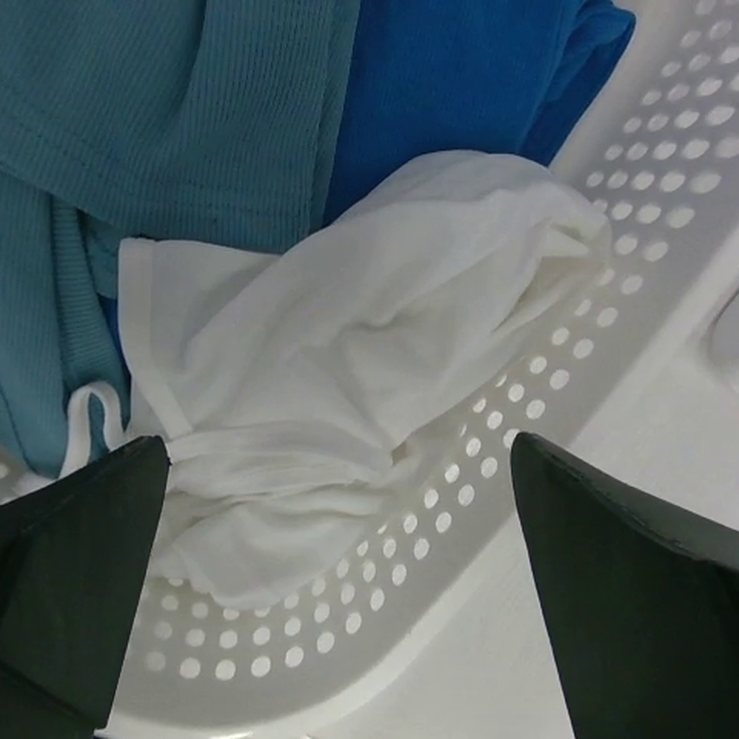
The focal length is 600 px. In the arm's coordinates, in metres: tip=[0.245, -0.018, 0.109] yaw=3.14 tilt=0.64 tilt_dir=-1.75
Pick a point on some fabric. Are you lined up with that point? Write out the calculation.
Fabric: at (501, 76)
Where the gripper would land if it went straight down: (322, 401)
Offset right in the picture ≈ 0.056 m
Offset up in the picture ≈ 0.096 m
Picture right, in the arm's axes = (cos(yaw), sin(yaw)) = (cos(3.14), sin(3.14)) = (-1.000, 0.002)
Picture up, in the arm's axes = (-sin(yaw), cos(yaw)) = (-0.002, -1.000)
Move = offset right × picture right + offset up × picture up = 0.056 × (-1.000, 0.002) + 0.096 × (-0.002, -1.000) = (-0.056, -0.096) m
Goal = tip + move = (0.245, -0.018) + (-0.056, -0.096) = (0.189, -0.114) m
Distance to move = √((-0.056)² + (-0.096)²) = 0.111 m
Lined up (within 0.02 m)? 0.111 ≥ 0.02, so no
